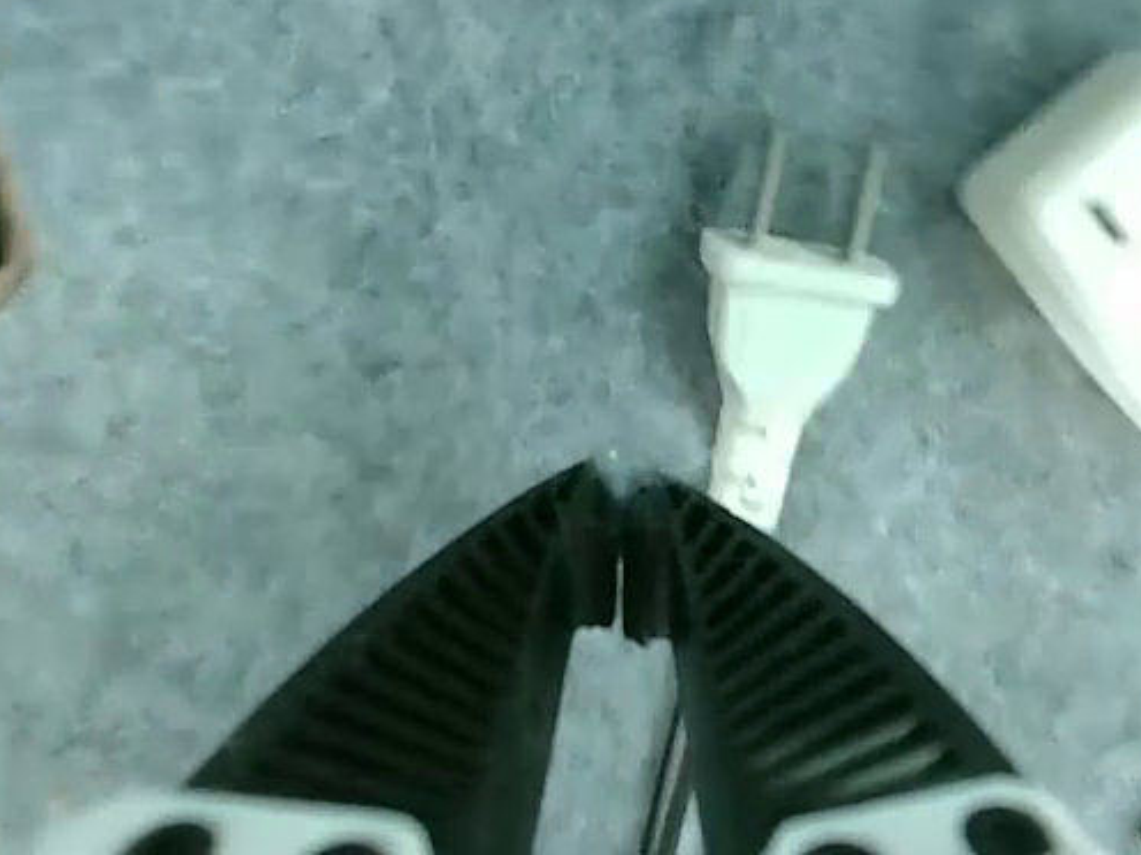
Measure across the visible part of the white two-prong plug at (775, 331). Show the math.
Real span ~ 2.1 cm
Edges: (710, 334), (871, 328)
Span in the image = sqrt((871 - 710)**2 + (334 - 328)**2) = 161 px
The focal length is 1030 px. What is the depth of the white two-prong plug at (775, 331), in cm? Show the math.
Depth = focal length * real span / span in the image = 1030 * 2.1 / 161 = 13.4 cm
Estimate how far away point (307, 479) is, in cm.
13.9
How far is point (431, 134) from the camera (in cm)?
13.2
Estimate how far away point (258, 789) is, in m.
0.079
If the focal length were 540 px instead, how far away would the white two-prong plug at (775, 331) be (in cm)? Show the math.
Depth = focal length * real span / span in the image = 540 * 2.1 / 161 = 7.0 cm
